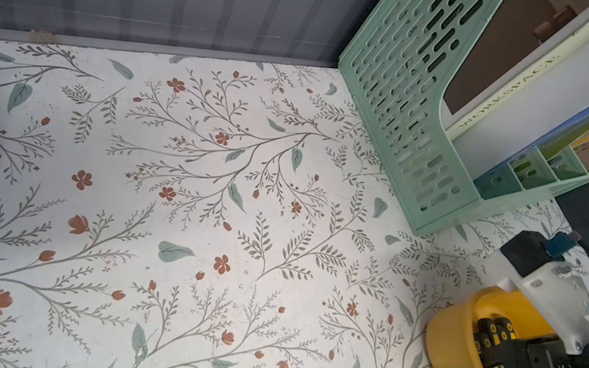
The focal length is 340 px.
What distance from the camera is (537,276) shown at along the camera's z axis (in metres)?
0.32

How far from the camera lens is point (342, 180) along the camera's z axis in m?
0.42

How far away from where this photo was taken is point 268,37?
18.13 inches

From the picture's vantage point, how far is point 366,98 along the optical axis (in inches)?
18.66

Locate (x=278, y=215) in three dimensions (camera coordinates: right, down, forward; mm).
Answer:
(-19, 32, 351)

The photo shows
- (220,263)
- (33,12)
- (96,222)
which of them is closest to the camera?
(96,222)

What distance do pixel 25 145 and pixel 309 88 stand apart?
324 millimetres

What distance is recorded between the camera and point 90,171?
0.907 feet

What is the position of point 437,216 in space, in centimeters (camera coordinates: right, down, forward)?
(15.4, 3.7, 40.9)

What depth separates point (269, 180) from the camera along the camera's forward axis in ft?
1.20

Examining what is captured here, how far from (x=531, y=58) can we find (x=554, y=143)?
192 millimetres

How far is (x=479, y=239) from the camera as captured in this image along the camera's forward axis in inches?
19.08

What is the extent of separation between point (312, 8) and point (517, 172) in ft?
1.07

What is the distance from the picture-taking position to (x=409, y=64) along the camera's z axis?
0.42 metres

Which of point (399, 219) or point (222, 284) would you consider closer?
point (222, 284)

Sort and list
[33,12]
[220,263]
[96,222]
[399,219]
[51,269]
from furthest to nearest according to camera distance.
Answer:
[399,219] → [33,12] → [220,263] → [96,222] → [51,269]

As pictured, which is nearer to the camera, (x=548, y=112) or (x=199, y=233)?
(x=199, y=233)

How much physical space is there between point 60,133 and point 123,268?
0.13 meters

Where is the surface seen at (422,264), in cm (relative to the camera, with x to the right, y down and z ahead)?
(14.3, 8.9, 41.6)

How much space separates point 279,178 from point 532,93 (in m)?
0.25

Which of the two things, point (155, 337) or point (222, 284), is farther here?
point (222, 284)

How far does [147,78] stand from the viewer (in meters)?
0.35

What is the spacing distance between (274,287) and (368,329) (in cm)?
10.5
